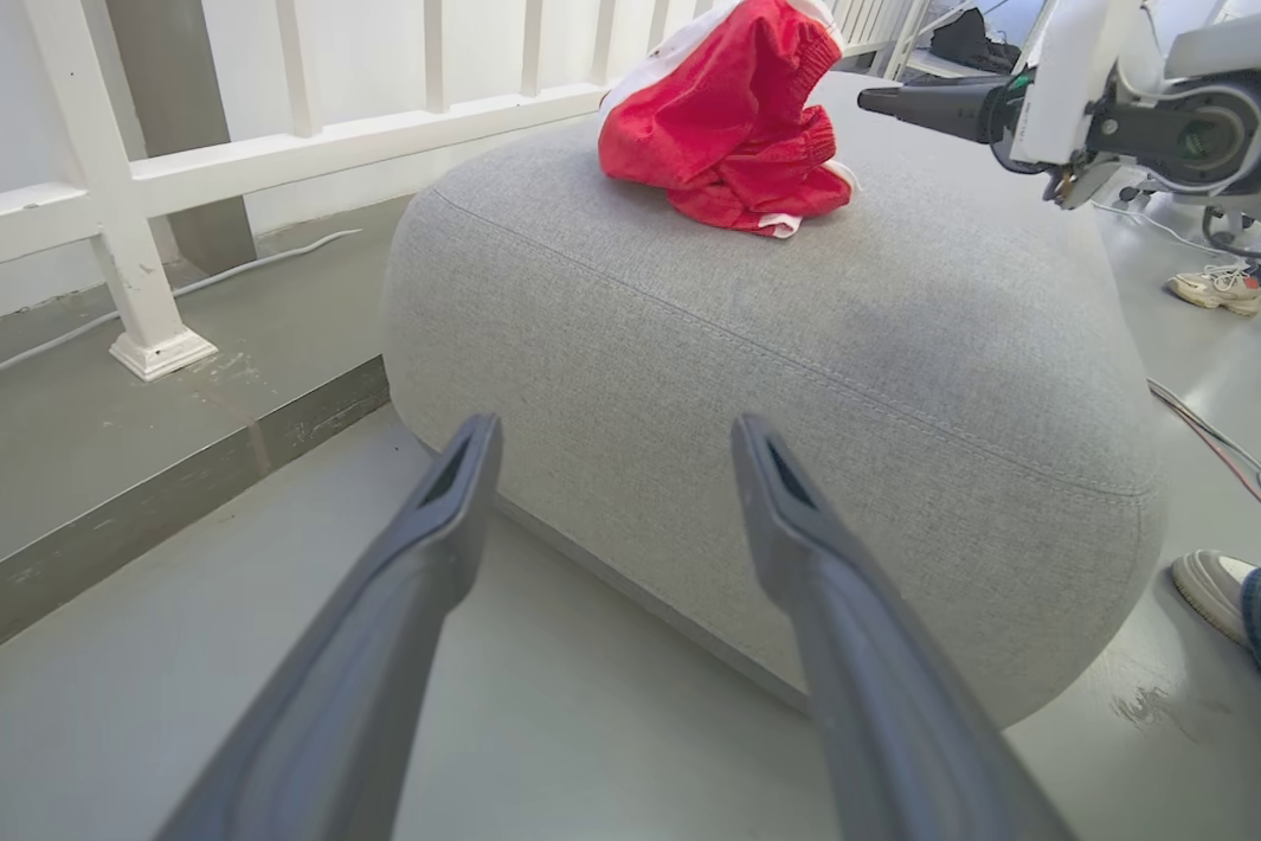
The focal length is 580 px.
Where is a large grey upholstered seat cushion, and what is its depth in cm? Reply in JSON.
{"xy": [915, 332], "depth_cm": 32.6}
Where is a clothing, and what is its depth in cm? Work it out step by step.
Location: (711, 136)
Opposite edges: (602, 127), (823, 111)
Apparent size = √((823 − 602)² + (127 − 111)²) = 222 px
Physical size ≈ 13.7 cm
Distance from the camera = focal length × physical size / apparent size = 580 × 13.7 / 222 = 35.8 cm
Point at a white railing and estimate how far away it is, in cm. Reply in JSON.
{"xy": [110, 192], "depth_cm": 47.2}
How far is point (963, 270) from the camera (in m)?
0.37
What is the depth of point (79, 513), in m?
0.44
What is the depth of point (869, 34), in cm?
209.8
